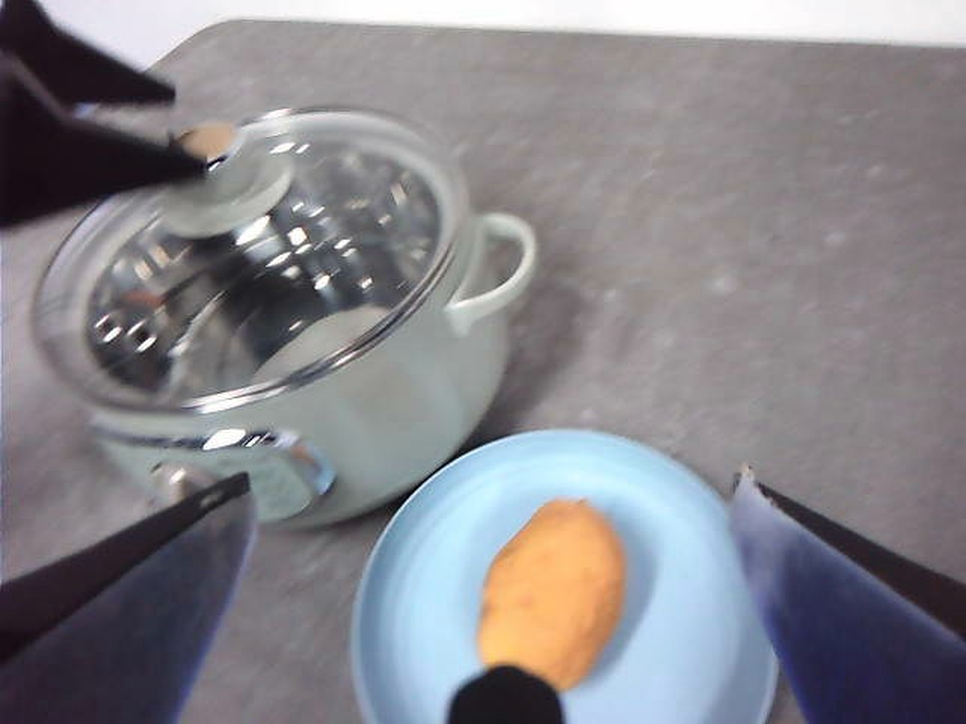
the lid at 213,293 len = 226 millimetres.
depth order the blue plate at 689,656 vs the lid at 213,293 - farther = The lid.
